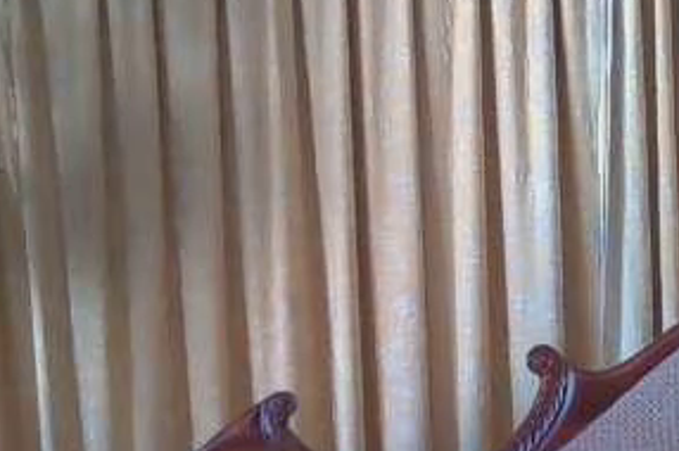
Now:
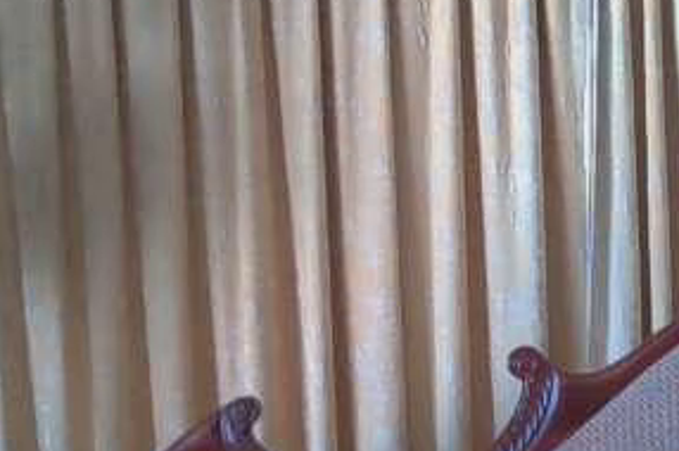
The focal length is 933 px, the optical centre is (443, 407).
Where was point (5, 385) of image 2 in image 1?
[53, 381]
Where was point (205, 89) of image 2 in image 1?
[241, 102]
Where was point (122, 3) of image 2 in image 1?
[163, 22]
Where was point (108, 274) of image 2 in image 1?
[149, 276]
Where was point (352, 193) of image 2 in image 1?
[379, 200]
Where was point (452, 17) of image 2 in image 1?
[474, 35]
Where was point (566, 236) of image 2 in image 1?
[581, 240]
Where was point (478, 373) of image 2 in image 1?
[498, 370]
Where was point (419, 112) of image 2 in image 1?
[442, 124]
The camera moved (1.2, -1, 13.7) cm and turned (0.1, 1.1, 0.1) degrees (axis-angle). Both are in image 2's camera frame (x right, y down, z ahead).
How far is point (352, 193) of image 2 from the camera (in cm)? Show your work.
Same point in image 1: (379, 200)
Lens distortion: small
With the camera's turn undone = (379, 200) rotated by (-0.1, -1.1, -0.1) degrees = (361, 202)
Disparity in x = 361 − 352 = 9 px, too small to triangulate
Depth ≈ 227.9 cm
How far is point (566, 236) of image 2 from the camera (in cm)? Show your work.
Same point in image 1: (581, 240)
Lens distortion: small
With the camera's turn undone = (581, 240) rotated by (-0.1, -1.1, -0.1) degrees = (562, 242)
Disparity in y = 242 − 236 = 6 px, too small to triangulate
Depth ≈ 222.2 cm
